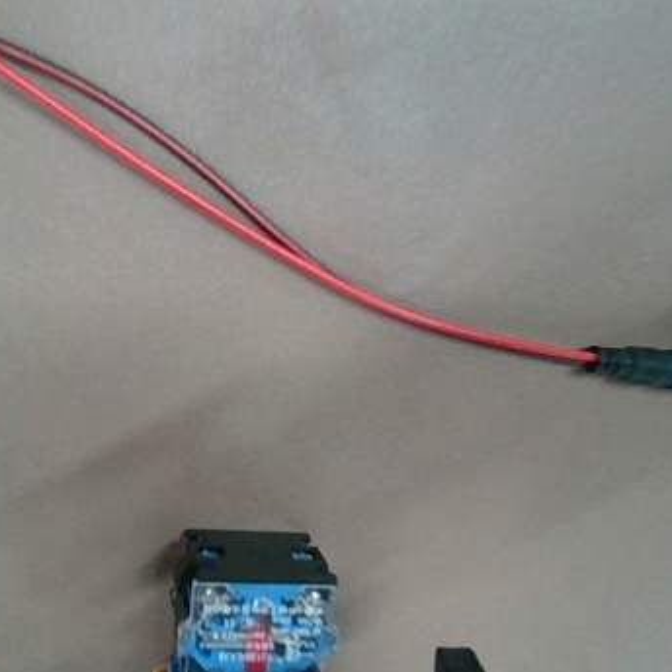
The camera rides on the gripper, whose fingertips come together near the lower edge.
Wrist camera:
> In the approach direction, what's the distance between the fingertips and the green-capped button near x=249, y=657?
8 mm
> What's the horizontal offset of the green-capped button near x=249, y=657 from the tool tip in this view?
Right by 7 mm
